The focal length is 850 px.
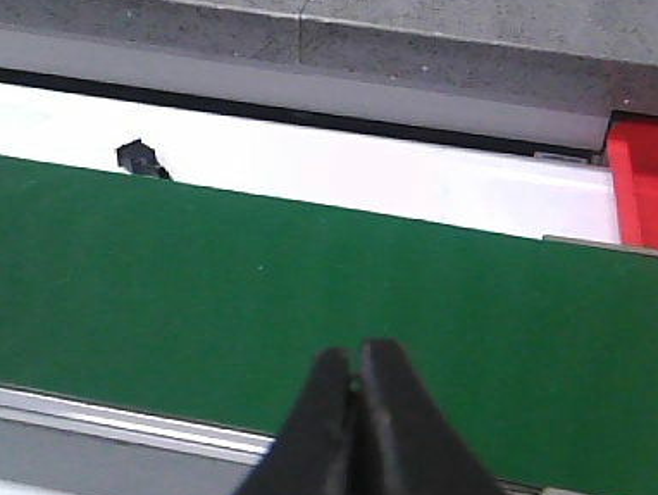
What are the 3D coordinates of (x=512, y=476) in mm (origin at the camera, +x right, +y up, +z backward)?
(73, -90, -344)

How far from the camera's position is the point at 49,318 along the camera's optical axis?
0.395 meters

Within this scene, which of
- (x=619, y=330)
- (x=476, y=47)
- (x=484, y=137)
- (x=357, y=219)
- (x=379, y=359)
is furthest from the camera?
(x=484, y=137)

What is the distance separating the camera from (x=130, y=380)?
36.9cm

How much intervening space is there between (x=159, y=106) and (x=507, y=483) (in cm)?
42.3

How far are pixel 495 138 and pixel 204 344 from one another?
1.065ft

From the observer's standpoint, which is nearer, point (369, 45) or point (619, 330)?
point (619, 330)

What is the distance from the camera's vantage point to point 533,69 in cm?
56.2

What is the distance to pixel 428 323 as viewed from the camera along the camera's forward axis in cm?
40.2

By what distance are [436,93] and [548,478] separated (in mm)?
333

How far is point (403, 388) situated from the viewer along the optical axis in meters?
0.099

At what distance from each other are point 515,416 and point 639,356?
2.83 inches

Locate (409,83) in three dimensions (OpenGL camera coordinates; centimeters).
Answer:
(5.7, 11.6, -59.1)

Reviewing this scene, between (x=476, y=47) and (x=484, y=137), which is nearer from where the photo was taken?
(x=476, y=47)

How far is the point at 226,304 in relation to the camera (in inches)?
15.97

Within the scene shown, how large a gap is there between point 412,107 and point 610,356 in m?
0.284

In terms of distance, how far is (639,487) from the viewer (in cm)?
34.1

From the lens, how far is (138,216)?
0.449 m

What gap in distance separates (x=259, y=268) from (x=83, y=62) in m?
0.312

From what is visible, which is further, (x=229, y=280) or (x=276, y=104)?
(x=276, y=104)

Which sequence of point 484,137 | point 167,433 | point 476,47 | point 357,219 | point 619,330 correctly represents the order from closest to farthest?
point 167,433 < point 619,330 < point 357,219 < point 476,47 < point 484,137

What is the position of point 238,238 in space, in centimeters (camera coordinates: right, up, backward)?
(-4.7, 0.5, -44.0)

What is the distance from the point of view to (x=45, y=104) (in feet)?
2.137
